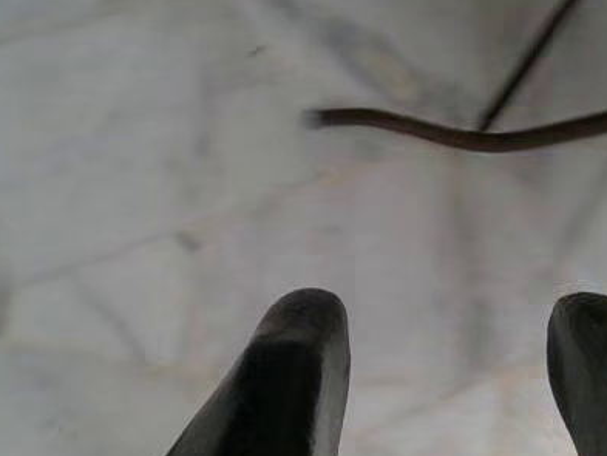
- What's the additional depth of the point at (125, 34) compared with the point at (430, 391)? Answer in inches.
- 4.9 in.
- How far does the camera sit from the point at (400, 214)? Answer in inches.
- 32.0 in from the camera.
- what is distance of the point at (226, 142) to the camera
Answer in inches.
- The depth is 32.5 in.
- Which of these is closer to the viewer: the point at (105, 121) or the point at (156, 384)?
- The point at (156, 384) sits closer.
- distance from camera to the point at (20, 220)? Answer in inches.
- Its depth is about 31.3 in.
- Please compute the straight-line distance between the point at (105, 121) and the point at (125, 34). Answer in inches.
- 4.7 in or so.
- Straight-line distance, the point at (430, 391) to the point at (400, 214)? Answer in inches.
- Estimated: 9.1 in.
